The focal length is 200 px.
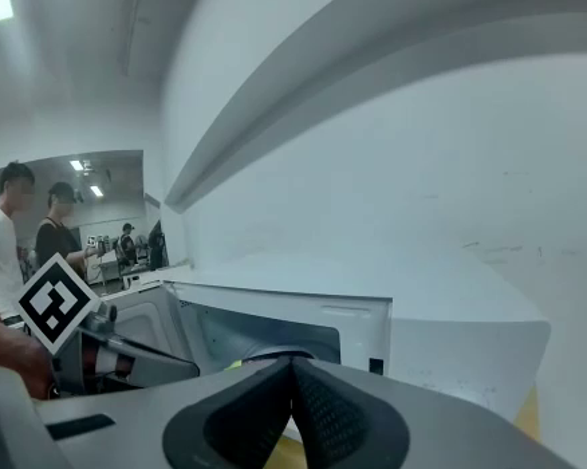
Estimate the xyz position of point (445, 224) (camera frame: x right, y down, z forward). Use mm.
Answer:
(297, -25, 344)

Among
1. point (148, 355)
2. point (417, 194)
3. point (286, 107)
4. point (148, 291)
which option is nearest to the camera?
point (148, 355)

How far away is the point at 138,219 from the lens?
4288 millimetres

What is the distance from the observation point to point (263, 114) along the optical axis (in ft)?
2.370

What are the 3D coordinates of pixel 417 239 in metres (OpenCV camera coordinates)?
(0.261, 0.006, 0.390)

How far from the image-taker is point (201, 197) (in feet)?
4.599

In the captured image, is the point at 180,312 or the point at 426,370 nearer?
the point at 426,370

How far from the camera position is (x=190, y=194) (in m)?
1.619

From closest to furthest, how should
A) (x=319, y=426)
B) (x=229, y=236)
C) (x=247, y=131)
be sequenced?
(x=319, y=426) < (x=247, y=131) < (x=229, y=236)

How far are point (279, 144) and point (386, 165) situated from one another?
15.74 inches

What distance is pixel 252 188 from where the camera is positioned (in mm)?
851

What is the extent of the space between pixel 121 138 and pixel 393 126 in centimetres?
274.0

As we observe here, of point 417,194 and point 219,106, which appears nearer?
point 417,194

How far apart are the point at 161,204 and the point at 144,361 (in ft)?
7.627

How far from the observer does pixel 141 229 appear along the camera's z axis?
14.120ft

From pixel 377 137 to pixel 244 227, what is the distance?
2.285 ft

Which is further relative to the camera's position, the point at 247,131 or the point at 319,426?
the point at 247,131

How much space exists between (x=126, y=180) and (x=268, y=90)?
17.924 ft

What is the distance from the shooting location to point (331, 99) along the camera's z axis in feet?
1.649

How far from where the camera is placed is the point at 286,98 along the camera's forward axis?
0.628 metres

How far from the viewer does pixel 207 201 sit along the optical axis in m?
1.312

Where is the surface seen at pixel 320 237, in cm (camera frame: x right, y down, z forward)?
(8.2, 0.9, 59.6)

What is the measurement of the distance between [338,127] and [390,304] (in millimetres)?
501
